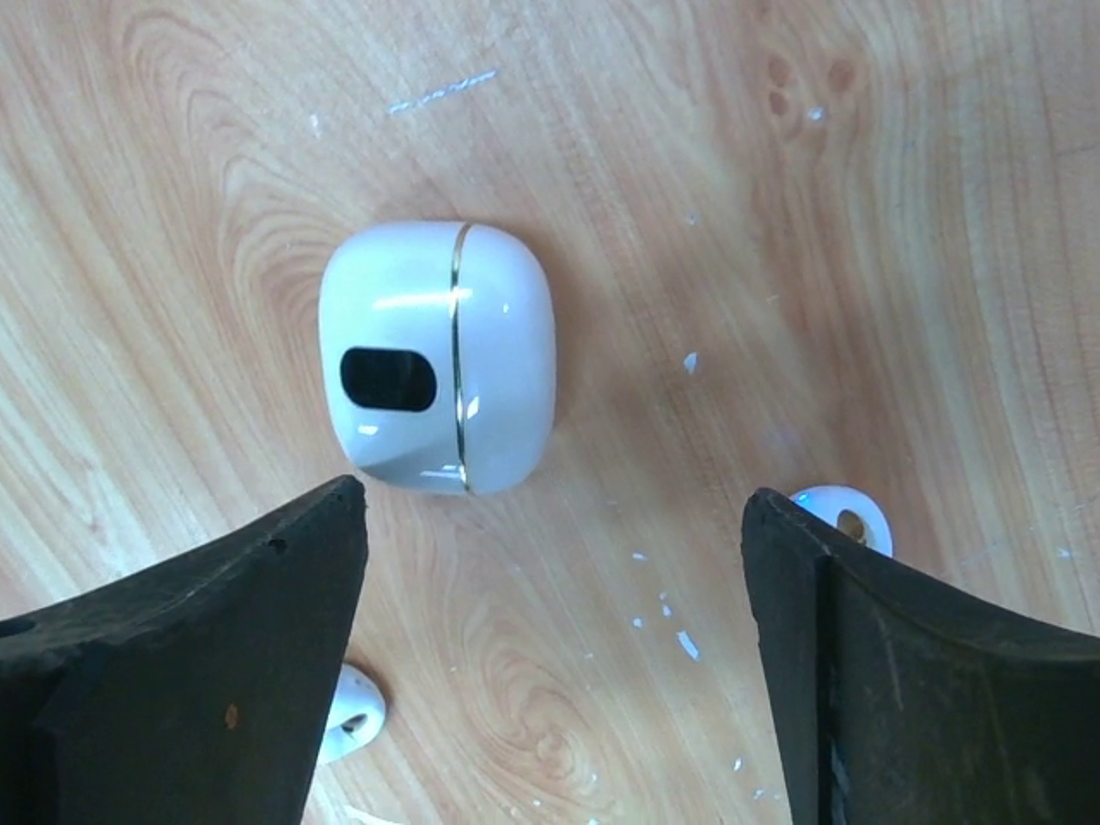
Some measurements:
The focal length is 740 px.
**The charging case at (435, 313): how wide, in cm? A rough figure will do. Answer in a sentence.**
The real width of the charging case at (435, 313) is roughly 4 cm.

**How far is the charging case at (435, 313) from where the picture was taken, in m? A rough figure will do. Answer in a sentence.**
Looking through the camera, the charging case at (435, 313) is about 0.13 m away.

